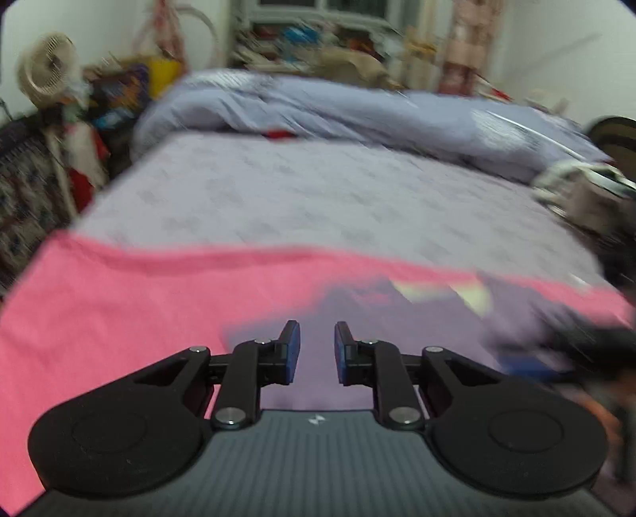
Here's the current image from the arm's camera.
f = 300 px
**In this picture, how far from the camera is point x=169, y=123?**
Around 68.9 centimeters.

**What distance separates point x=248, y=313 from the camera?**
Around 29.1 centimeters.

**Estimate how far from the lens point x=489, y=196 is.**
Around 68.2 centimeters.

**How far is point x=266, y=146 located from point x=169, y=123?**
Around 30.3 centimeters.

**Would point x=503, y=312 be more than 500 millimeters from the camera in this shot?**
No.

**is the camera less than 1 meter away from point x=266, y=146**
Yes.

